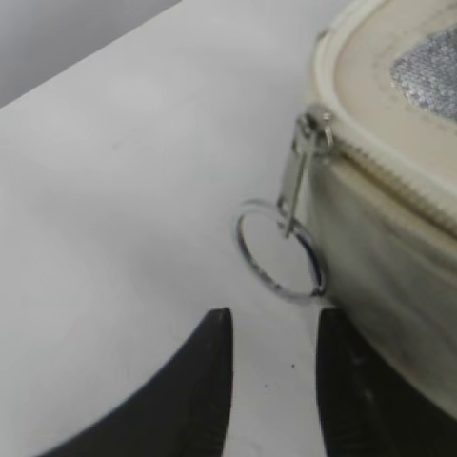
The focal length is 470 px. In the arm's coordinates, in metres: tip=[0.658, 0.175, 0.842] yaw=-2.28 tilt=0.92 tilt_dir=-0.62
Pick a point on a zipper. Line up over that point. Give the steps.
Zipper: at (417, 200)
Spot straight below the gripper: (295, 410)
Offset right in the image: about 0.030 m
Offset up in the image: about 0.013 m
Image right, in the arm's axes = (cos(yaw), sin(yaw)) = (cos(-2.28), sin(-2.28)) = (-0.651, -0.759)
Image up, in the arm's axes = (-sin(yaw), cos(yaw)) = (0.759, -0.651)
Move = offset right * image right + offset up * image up = 0.030 * (-0.651, -0.759) + 0.013 * (0.759, -0.651) = (-0.010, -0.031) m
New position = tip + move = (0.658, 0.175) + (-0.010, -0.031) = (0.648, 0.144) m
Distance to move = sqrt((-0.010)^2 + (-0.031)^2) = 0.033 m
Lined up before the move (within 0.02 m)? 0.033 >= 0.02, so no
